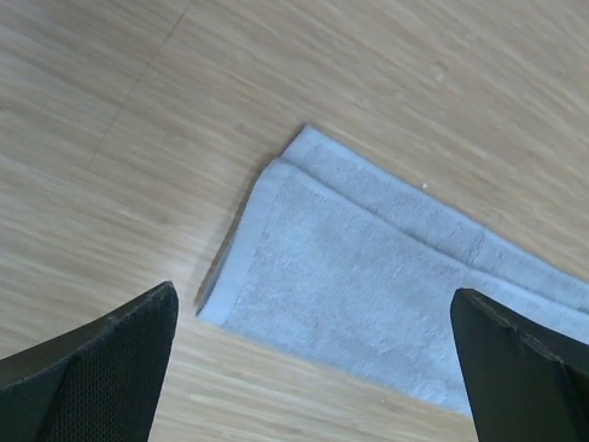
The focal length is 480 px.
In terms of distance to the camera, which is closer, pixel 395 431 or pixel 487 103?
pixel 487 103

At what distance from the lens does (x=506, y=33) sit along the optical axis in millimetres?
309

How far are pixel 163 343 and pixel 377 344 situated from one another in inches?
9.06

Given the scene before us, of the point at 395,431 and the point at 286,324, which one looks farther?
the point at 395,431

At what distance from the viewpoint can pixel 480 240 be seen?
337 mm

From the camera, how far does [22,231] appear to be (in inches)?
10.70

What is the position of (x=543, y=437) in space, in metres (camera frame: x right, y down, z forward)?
(0.047, 0.041, 0.084)

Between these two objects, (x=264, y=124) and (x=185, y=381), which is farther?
(x=185, y=381)

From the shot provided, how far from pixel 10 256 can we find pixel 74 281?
3.5 centimetres

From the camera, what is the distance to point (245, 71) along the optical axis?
0.917ft

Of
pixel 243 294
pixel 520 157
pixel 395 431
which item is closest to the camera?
pixel 243 294

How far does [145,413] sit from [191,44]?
211mm

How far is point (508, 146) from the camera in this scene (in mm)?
326

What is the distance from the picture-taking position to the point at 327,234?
0.310 meters

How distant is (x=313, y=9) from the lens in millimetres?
280

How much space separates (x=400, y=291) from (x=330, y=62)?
161mm

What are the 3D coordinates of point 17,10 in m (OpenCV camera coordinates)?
(-0.139, -0.106, 0.251)

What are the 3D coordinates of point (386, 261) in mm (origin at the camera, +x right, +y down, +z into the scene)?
(64, 28, 322)

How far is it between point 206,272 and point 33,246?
0.317ft

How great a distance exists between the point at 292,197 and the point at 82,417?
8.67 inches

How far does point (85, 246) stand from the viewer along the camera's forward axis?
28.1 cm

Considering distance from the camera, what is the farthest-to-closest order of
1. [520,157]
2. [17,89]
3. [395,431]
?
[395,431], [520,157], [17,89]

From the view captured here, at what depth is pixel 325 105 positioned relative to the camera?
0.963ft
